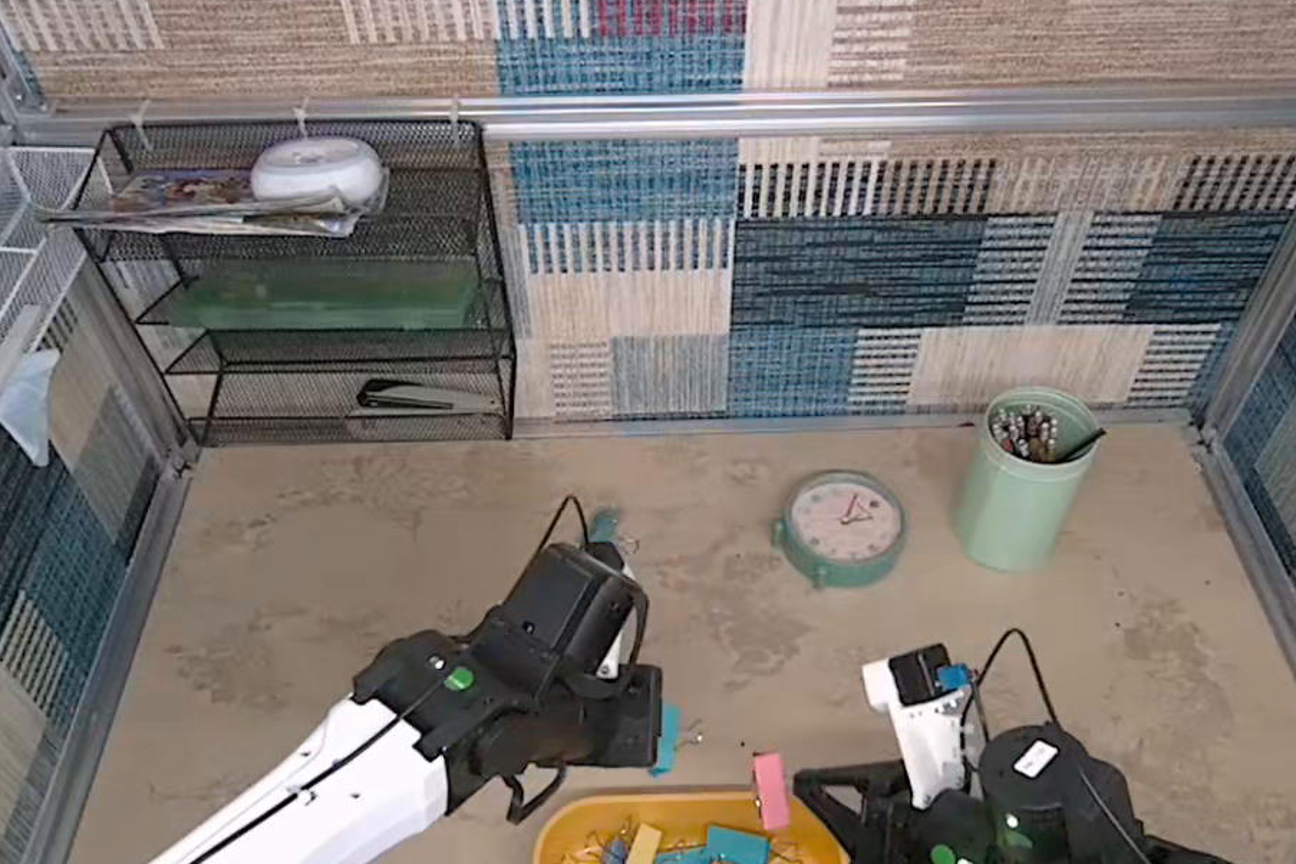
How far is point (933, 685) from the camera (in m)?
0.649
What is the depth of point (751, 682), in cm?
102.7
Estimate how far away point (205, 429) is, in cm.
112.8
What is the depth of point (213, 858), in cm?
46.4
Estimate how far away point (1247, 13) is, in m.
0.915
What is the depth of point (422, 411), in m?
1.120
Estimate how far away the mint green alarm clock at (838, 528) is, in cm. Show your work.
Physical size ≈ 13.6 cm
Edges: (771, 528), (906, 528)
Apparent size = 906 - 771 = 135 px
Focal length ≈ 1090 px
Depth = focal length * physical size / apparent size = 1090 * 13.6 / 135 = 109.8 cm
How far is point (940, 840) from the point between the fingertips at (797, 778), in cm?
12.4
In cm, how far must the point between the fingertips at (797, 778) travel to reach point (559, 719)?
20.0
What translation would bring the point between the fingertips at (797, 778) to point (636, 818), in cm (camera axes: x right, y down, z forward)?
-11.2, 6.8, 15.3
